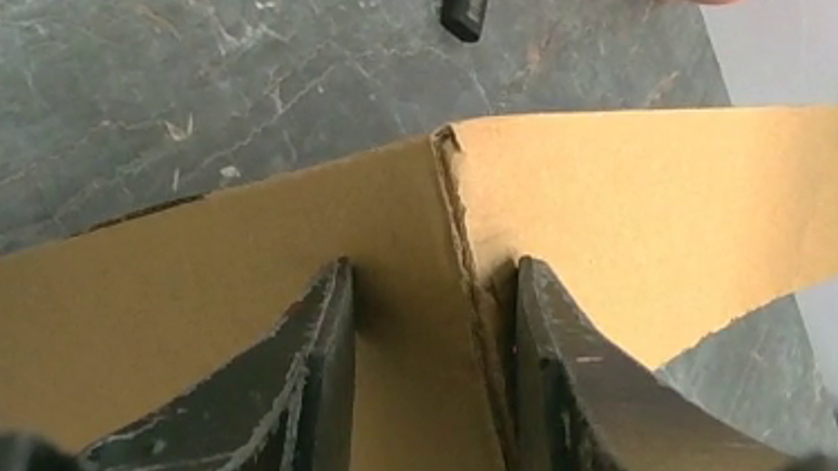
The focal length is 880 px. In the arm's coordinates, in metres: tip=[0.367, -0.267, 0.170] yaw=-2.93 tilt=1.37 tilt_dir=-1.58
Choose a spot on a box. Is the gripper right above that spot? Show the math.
Box: pixel (680, 219)
Spot straight below the gripper: (435, 281)
Offset right in the image ≈ 0.063 m
Offset up in the image ≈ 0.024 m
Image right, in the arm's axes = (cos(yaw), sin(yaw)) = (cos(-2.93), sin(-2.93)) = (-0.978, -0.210)
Image up, in the arm's axes = (-sin(yaw), cos(yaw)) = (0.210, -0.978)
Move = offset right × image right + offset up × image up = 0.063 × (-0.978, -0.210) + 0.024 × (0.210, -0.978) = (-0.057, -0.037) m
New position = tip + move = (0.367, -0.267) + (-0.057, -0.037) = (0.310, -0.304) m
Length of the move = √((-0.057)² + (-0.037)²) = 0.068 m
Lined up (within 0.02 m)? 0.068 ≥ 0.02, so no
